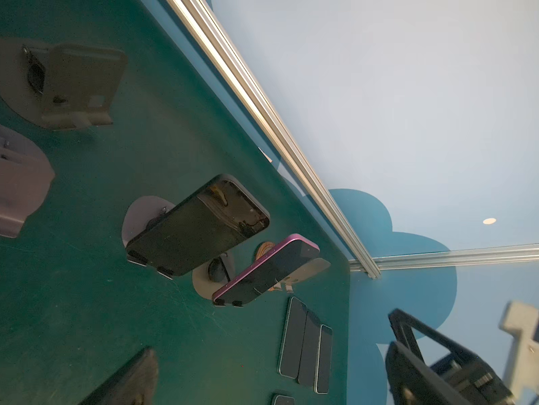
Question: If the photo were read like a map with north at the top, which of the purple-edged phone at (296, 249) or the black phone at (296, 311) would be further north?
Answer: the purple-edged phone

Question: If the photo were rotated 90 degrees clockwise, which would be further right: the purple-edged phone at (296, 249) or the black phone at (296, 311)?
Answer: the purple-edged phone

